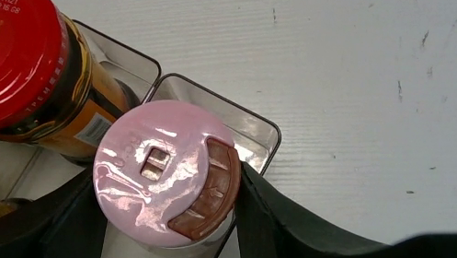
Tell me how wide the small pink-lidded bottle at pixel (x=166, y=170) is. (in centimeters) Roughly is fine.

About 5cm.

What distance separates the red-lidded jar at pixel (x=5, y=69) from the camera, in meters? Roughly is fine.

About 0.14m.

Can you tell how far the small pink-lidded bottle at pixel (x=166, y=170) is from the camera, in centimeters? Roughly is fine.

About 11cm.

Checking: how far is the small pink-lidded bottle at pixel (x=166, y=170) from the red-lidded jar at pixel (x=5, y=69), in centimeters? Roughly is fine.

About 8cm.

